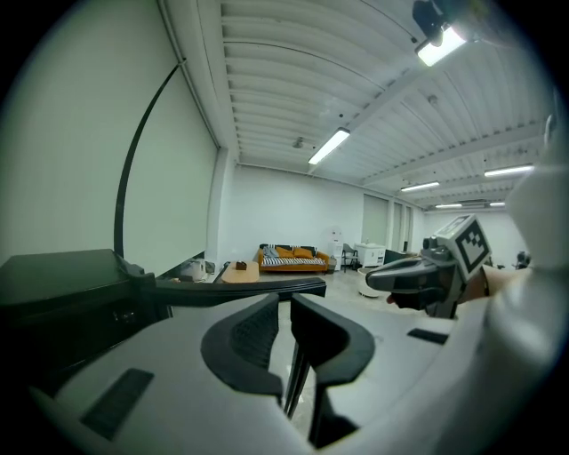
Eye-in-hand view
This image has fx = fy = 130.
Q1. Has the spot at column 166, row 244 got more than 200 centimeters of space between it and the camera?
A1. Nope.

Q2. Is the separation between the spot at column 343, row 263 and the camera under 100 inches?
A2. Nope.

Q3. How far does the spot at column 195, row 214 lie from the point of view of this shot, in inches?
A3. About 70.2 inches.

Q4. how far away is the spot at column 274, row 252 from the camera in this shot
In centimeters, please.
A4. About 341.4 centimeters.

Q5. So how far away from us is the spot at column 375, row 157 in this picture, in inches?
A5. That's 103.0 inches.

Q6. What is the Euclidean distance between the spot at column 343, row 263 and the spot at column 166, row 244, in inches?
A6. The distance is about 173.2 inches.

